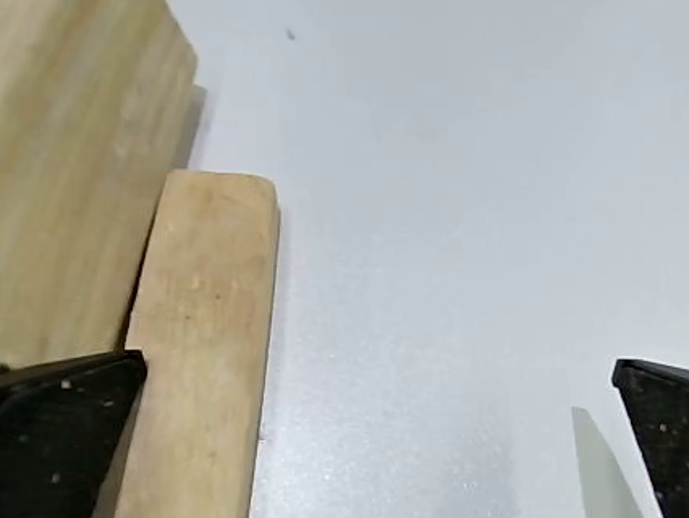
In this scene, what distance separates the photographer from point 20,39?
3.93 inches

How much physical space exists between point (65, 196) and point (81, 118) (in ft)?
0.059

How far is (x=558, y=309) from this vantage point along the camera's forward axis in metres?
0.118

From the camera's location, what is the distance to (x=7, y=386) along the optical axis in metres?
0.068

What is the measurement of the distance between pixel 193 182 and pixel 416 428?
80 mm

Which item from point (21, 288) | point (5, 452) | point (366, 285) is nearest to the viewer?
point (5, 452)

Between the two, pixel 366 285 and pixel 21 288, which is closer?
pixel 21 288

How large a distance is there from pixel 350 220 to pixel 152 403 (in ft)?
0.211

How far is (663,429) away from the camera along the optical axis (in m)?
0.075

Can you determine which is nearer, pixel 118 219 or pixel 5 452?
pixel 5 452

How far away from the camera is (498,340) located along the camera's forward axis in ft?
0.370

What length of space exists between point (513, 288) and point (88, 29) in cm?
10.8

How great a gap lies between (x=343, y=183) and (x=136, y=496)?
89 millimetres

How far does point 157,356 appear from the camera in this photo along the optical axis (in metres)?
0.104

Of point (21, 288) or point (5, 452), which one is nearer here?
point (5, 452)

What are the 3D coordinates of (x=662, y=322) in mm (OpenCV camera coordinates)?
(79, 16, 116)

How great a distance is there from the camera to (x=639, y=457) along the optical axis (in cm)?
9.8

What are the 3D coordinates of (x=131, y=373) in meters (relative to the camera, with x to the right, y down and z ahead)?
(-0.040, 0.022, 0.094)

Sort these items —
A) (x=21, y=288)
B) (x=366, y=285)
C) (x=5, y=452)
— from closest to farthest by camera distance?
(x=5, y=452) < (x=21, y=288) < (x=366, y=285)

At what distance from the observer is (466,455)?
9.8 centimetres

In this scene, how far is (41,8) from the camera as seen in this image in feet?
0.327

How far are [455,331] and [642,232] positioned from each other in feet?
0.204

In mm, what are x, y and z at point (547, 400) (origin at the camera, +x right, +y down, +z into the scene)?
(46, 32, 105)
